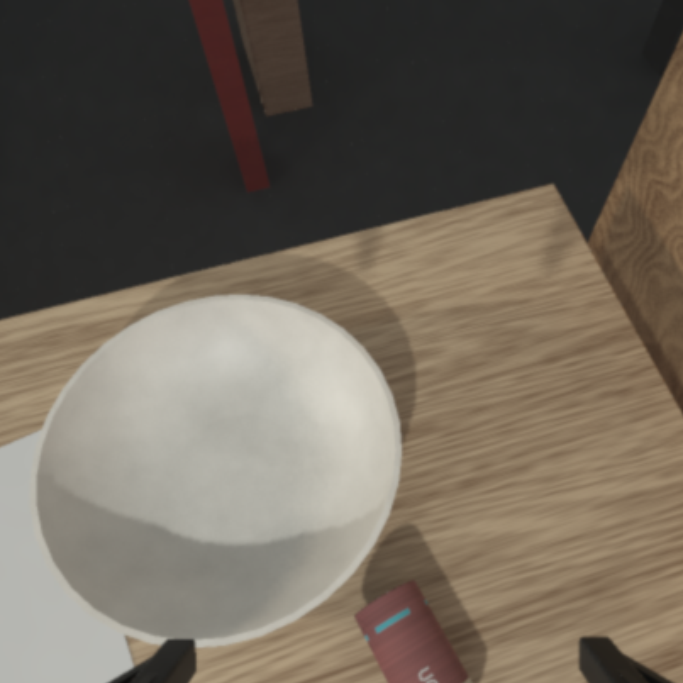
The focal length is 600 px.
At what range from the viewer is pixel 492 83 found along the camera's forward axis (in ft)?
6.160

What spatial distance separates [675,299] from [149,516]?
368mm

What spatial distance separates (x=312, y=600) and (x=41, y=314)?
0.844 feet

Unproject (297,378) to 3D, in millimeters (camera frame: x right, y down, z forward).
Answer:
(-25, 22, 339)

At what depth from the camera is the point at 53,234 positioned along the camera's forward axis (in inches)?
66.70

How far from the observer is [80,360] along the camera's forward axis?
37.1 cm

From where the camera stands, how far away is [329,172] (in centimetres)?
174.0

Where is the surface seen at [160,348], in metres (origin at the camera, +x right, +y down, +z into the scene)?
(-0.099, 0.005, 0.336)

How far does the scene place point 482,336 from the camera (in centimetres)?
35.7

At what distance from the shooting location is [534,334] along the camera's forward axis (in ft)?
1.166

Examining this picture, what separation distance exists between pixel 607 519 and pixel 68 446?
27.9 centimetres

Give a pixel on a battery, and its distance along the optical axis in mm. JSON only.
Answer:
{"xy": [419, 663], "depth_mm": 243}

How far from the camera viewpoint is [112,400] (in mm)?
327

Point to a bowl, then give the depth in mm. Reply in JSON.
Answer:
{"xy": [216, 470], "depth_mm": 324}

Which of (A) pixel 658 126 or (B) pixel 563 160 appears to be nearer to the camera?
(A) pixel 658 126

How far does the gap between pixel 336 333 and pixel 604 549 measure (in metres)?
0.178

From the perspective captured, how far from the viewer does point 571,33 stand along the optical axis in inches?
77.66
